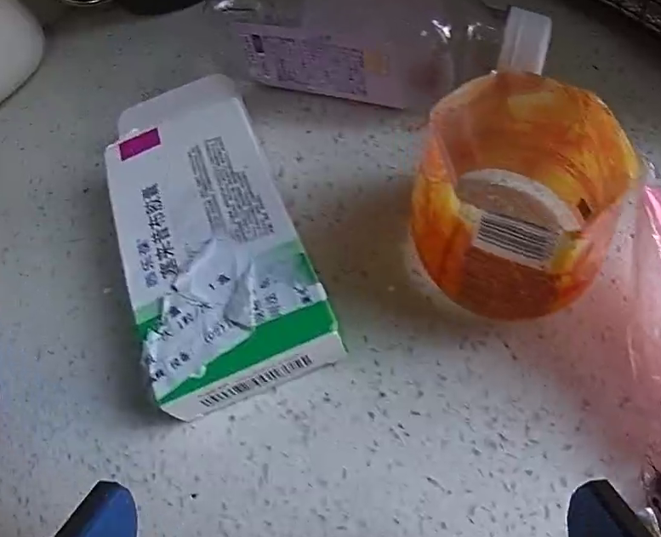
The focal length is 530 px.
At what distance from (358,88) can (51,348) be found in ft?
0.537

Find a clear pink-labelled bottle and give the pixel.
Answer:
(349, 28)

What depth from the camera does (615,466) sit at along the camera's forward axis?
14.0 centimetres

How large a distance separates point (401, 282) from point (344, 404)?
0.154 ft

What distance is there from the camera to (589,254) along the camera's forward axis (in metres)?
0.135

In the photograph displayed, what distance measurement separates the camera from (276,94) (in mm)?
232

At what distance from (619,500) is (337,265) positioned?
12.5 cm

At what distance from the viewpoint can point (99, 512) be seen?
3.30 inches

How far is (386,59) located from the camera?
190 millimetres

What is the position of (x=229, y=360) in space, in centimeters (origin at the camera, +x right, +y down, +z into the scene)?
(-3.0, 2.6, 14.8)

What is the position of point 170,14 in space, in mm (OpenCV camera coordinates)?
(-97, -157, 282)

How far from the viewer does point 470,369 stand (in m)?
0.162

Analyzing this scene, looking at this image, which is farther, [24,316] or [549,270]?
[24,316]

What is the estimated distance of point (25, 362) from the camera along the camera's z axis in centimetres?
18.5

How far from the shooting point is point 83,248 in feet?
0.677

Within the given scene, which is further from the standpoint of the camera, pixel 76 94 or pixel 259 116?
pixel 76 94

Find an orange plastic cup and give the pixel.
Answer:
(523, 205)

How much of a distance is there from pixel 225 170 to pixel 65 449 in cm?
11.8

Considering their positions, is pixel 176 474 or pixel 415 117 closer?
pixel 176 474
